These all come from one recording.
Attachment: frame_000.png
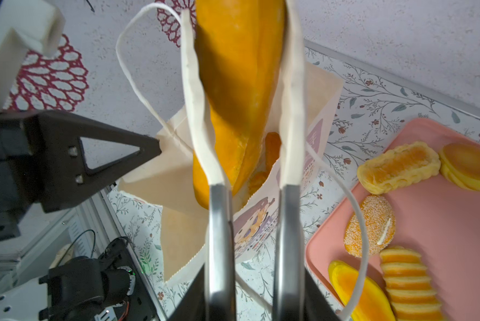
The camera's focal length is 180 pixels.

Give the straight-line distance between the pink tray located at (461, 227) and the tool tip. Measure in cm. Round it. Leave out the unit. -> 42
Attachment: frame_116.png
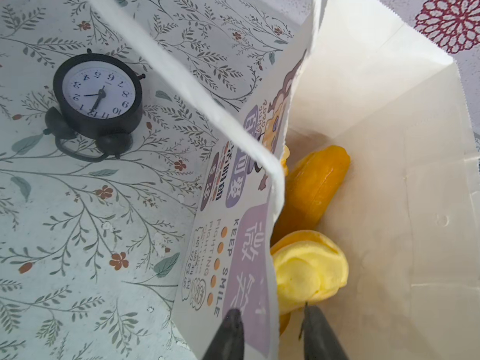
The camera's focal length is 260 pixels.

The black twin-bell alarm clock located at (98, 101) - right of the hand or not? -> nope
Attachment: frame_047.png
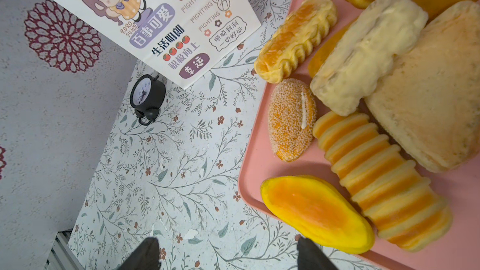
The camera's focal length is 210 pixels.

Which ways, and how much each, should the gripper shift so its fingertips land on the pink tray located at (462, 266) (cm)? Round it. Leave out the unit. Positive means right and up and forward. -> 21, -9, 5
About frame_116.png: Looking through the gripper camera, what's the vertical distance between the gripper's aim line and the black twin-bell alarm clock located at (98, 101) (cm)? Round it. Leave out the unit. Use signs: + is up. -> 2
